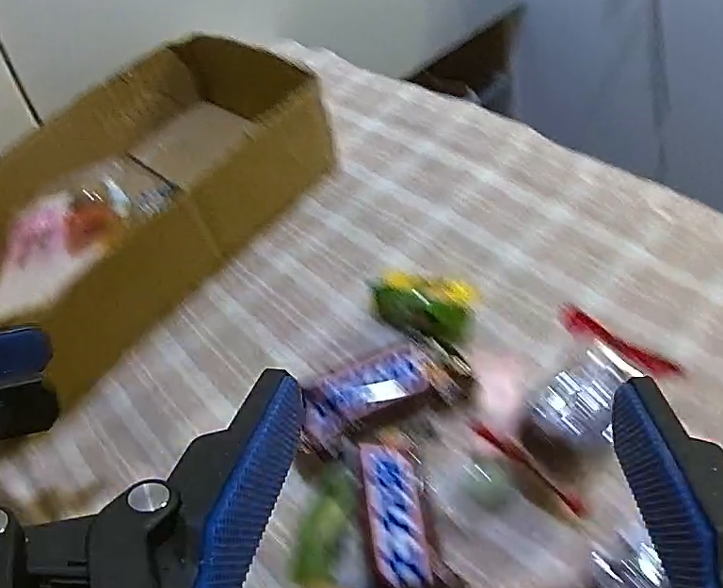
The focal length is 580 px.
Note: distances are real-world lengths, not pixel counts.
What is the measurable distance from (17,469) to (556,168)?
346 mm

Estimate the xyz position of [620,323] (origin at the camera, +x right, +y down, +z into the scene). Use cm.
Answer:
(11.8, 1.5, 24.8)

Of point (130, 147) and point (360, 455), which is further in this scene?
point (130, 147)

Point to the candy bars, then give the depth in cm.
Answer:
(397, 521), 19.9 cm

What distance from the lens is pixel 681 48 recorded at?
575mm

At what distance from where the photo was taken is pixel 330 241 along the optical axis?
0.32 metres

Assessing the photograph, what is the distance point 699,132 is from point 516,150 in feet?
1.53

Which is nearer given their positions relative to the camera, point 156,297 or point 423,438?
point 423,438

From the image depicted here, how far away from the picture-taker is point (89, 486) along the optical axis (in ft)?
0.81

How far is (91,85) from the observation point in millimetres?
400

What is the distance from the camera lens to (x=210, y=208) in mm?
291

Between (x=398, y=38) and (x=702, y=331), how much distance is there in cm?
49.5

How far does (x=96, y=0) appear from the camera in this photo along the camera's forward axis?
0.36m

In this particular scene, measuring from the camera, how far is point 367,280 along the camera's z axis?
0.30 m

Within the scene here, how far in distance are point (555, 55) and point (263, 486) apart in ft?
2.61

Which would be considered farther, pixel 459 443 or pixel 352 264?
pixel 352 264

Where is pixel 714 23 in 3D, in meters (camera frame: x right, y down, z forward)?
(0.397, -0.306, 0.518)

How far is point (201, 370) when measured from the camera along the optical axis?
27.9 cm
